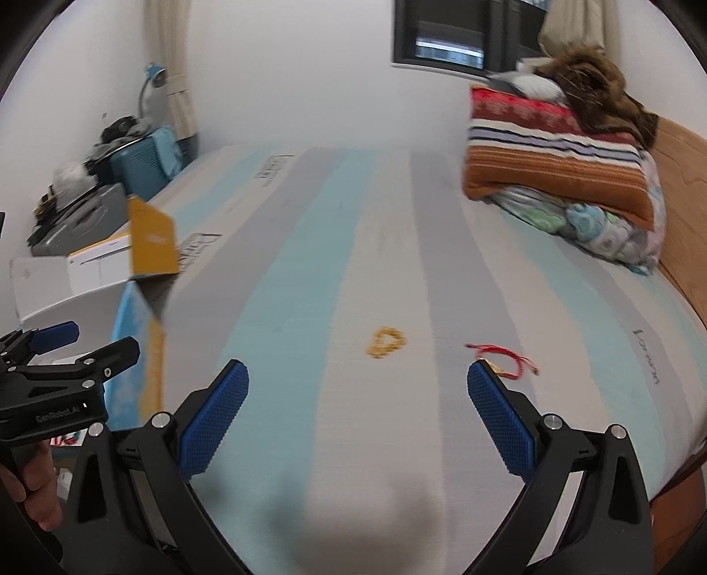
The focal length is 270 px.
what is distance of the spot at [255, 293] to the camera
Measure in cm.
44.0 centimeters

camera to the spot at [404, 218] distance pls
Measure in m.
0.676 meters

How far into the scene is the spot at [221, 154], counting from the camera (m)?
1.021 meters

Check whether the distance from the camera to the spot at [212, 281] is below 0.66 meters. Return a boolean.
True

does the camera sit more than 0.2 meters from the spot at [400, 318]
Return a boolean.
True

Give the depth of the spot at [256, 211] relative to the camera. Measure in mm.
690 millimeters

